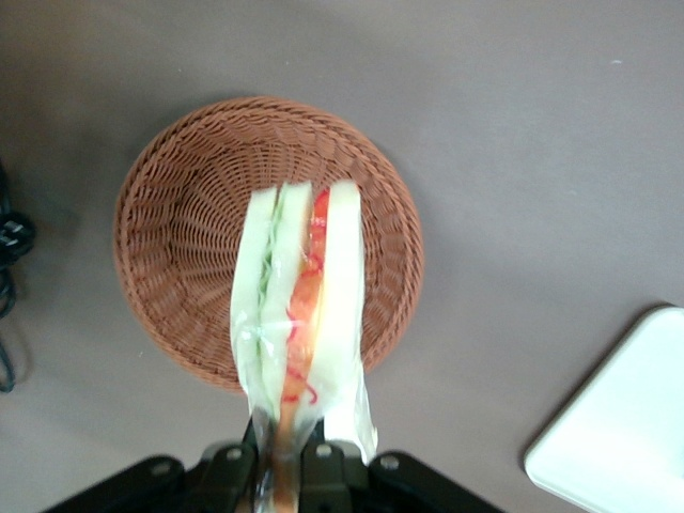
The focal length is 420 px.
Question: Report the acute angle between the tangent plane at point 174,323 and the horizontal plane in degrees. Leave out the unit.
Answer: 55

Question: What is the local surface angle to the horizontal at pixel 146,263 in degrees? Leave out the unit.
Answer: 59

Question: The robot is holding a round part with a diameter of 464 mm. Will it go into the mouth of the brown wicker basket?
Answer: No

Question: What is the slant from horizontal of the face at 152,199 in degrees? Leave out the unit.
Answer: 64

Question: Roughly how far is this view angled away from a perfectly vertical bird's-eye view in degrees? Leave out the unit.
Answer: 17

